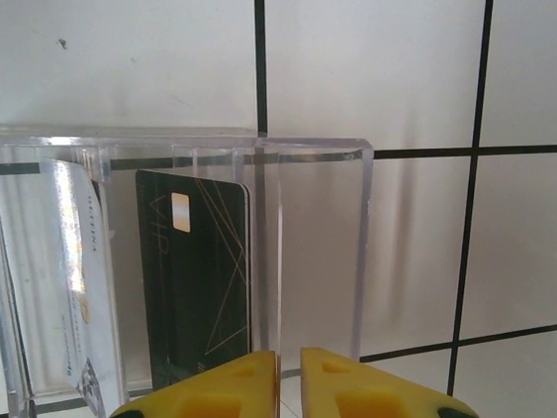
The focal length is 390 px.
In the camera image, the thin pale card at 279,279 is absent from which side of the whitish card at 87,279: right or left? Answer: left
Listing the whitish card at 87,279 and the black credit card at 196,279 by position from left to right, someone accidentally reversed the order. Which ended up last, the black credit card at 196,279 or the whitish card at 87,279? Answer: the whitish card
